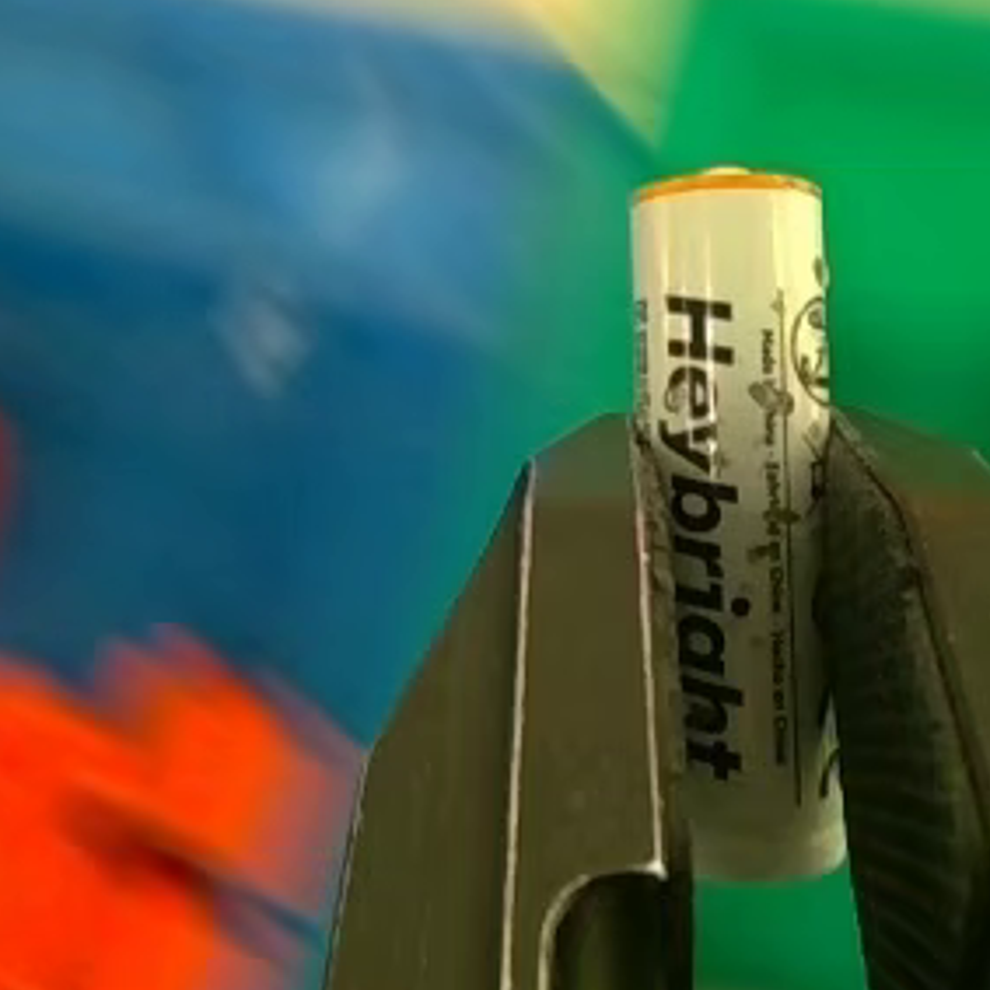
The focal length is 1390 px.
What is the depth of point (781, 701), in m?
0.088
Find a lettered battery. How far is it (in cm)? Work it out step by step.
Pixel: (732, 327)
Edge pixels: (726, 169), (747, 875)
Span in pixels = sqrt((747 - 726)^2 + (875 - 169)^2) = 706 px
Actual span: about 4.6 cm
Depth = focal length * actual span / span in pixels = 1390 * 4.6 / 706 = 9.1 cm
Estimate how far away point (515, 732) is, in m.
0.063
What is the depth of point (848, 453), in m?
0.084
